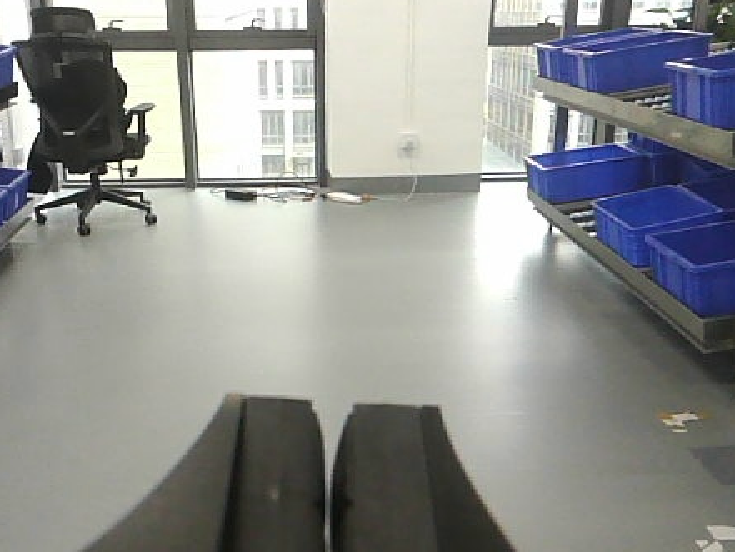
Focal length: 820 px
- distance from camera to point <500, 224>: 4.0 metres.
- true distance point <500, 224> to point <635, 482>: 2.2 metres.
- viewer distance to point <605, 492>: 1.9 metres.
